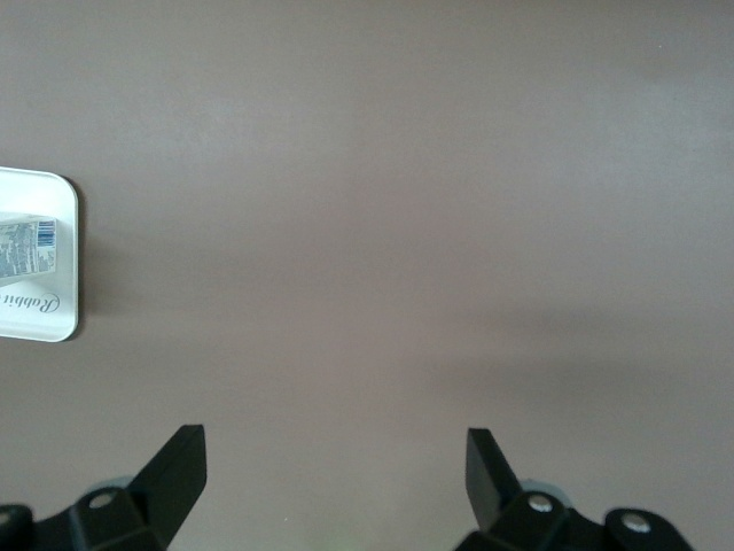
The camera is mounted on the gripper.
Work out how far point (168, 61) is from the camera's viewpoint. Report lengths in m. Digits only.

0.528

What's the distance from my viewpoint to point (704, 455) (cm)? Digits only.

60.2

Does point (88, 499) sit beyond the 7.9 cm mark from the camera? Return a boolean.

true

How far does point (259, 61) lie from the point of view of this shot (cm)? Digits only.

52.6

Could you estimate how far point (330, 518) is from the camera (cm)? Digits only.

63.1

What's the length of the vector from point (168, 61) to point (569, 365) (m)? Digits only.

0.633

